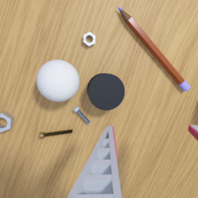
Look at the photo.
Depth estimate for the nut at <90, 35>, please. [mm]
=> 177 mm
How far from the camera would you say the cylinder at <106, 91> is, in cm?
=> 16.9 cm
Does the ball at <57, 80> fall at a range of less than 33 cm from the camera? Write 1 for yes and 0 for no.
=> 1
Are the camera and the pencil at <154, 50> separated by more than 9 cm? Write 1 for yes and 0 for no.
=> 1
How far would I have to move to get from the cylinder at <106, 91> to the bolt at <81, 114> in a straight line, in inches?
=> 1.8 in
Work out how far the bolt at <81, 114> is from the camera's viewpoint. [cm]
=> 19.1 cm
